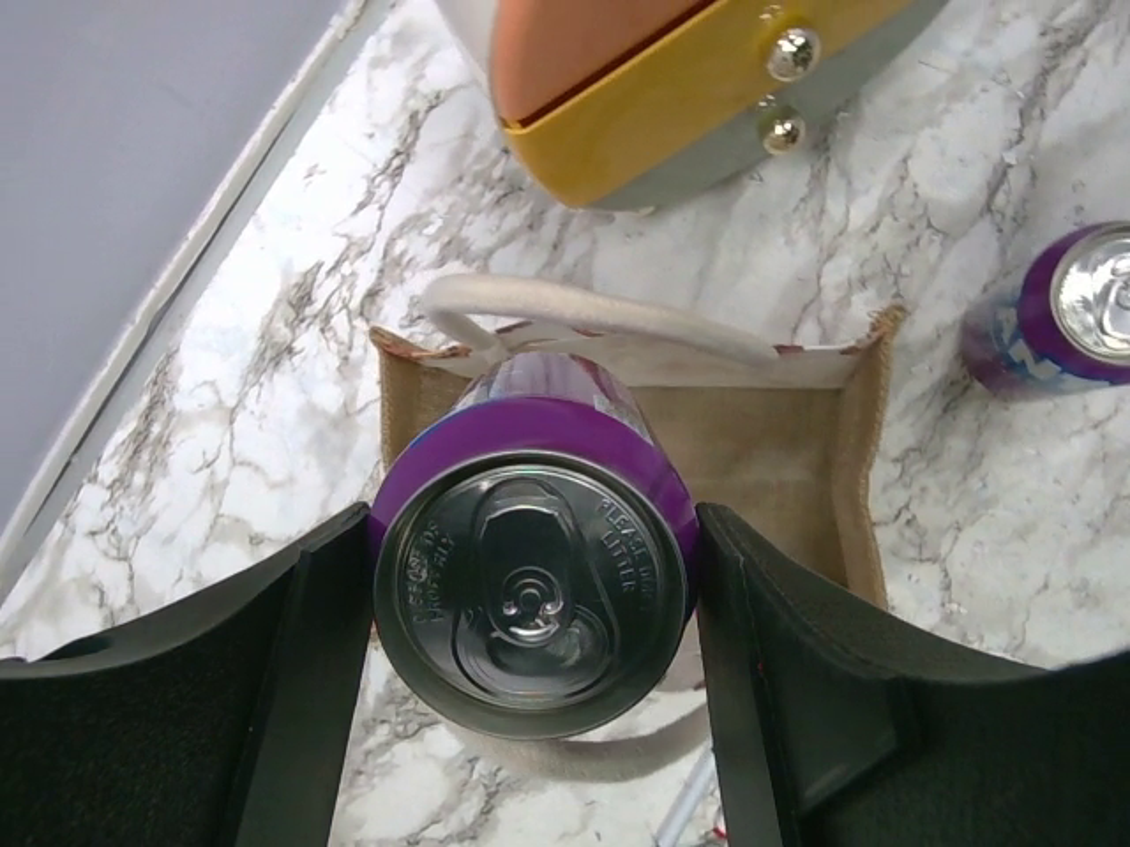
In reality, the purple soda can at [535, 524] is 2.4 inches wide.
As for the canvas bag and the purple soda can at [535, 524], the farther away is the canvas bag.
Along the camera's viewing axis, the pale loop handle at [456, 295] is 7.4 inches out.
